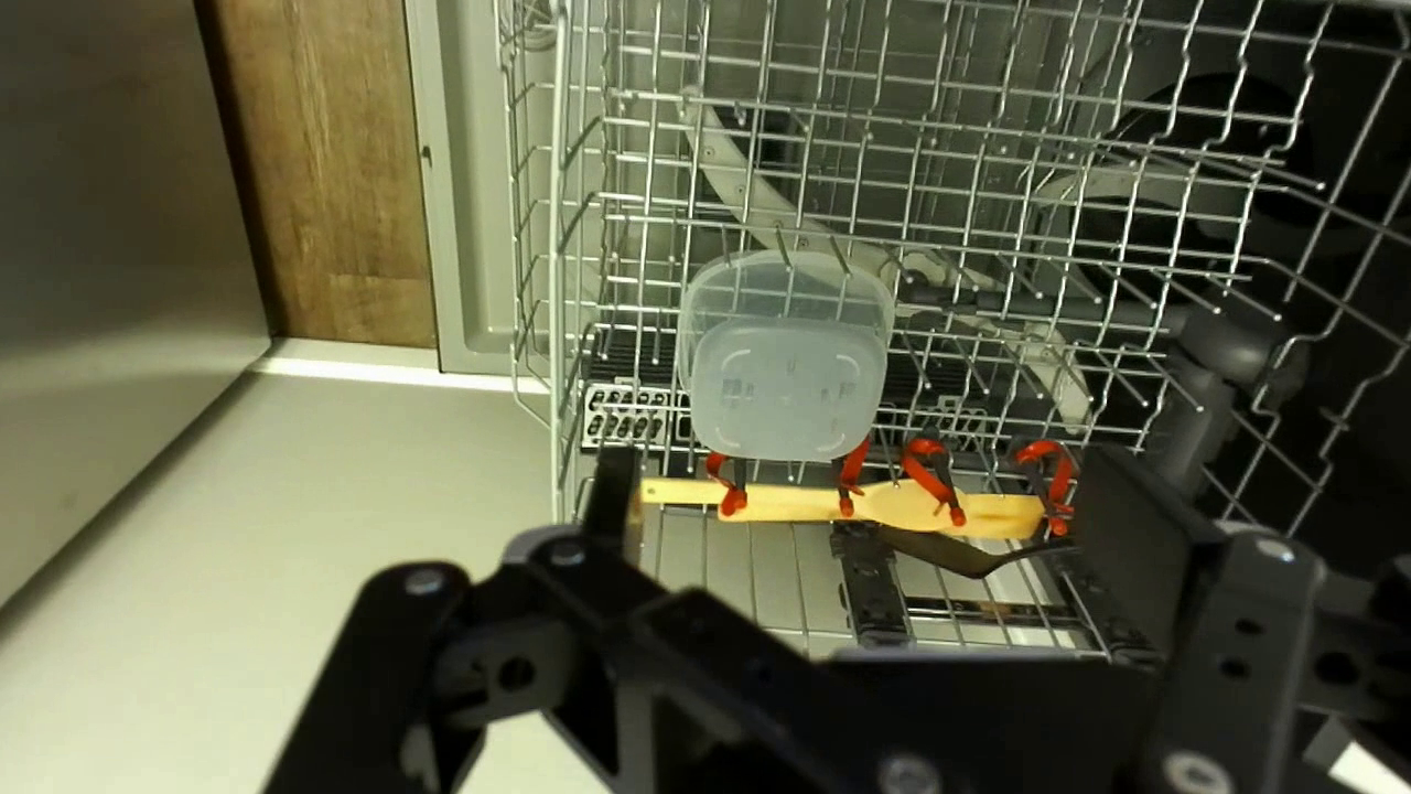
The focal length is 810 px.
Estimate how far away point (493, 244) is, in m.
1.067
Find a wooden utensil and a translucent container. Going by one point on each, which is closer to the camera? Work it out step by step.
Wooden utensil: pixel (898, 505), depth ≈ 71.5 cm
Translucent container: pixel (786, 321), depth ≈ 55.8 cm
Comparison: 55.8 < 71.5
Closer: translucent container
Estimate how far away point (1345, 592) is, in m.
0.116
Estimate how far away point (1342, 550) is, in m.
0.530
